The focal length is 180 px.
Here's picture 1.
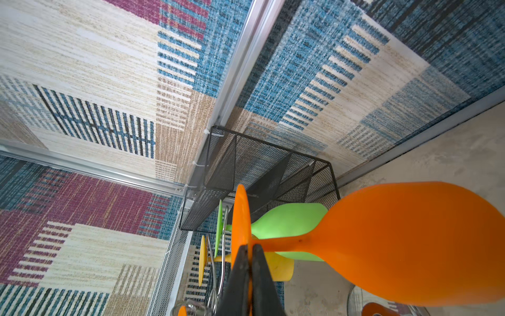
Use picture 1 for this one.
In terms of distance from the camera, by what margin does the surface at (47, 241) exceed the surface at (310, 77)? ~15.4 cm
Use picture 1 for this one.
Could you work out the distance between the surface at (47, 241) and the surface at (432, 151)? ~90.9 cm
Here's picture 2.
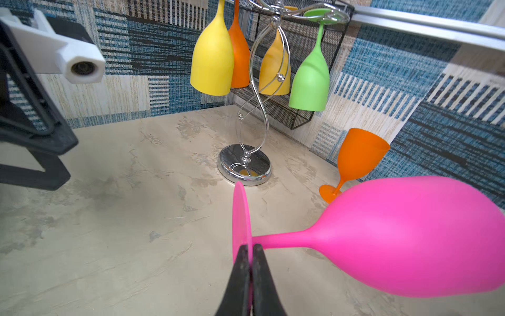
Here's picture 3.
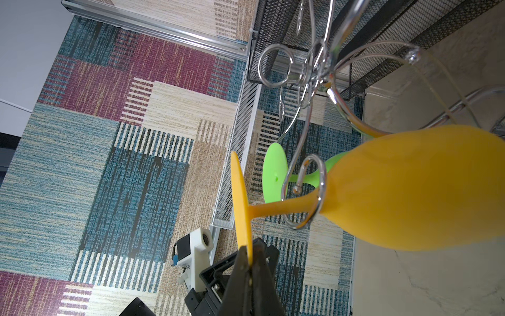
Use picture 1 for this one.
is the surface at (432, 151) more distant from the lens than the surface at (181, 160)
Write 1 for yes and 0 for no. 0
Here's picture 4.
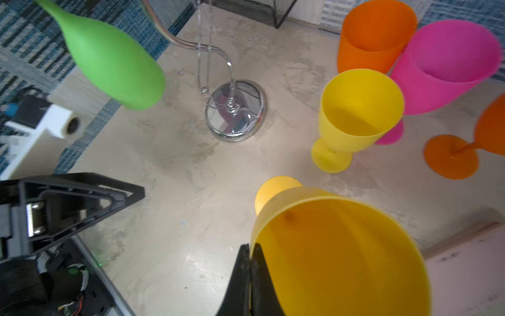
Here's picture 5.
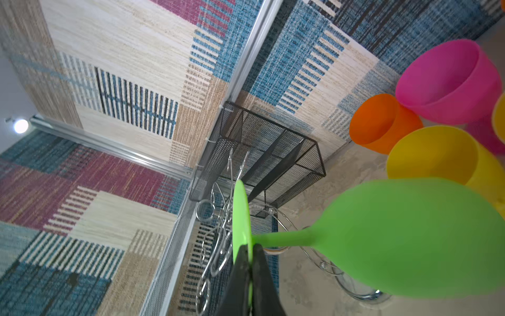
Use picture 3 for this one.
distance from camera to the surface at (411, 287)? ~33.7 cm
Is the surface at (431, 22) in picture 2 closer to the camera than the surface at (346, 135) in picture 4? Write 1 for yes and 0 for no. 0
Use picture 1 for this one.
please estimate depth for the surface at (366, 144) ~41.8 cm
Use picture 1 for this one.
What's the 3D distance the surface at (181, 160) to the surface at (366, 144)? ~48.8 cm
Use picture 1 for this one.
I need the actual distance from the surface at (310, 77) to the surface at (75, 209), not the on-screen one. ~71.0 cm
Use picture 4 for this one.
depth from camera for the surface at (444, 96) ~20.0 cm
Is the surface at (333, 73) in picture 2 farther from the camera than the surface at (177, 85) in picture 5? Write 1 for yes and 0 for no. 1
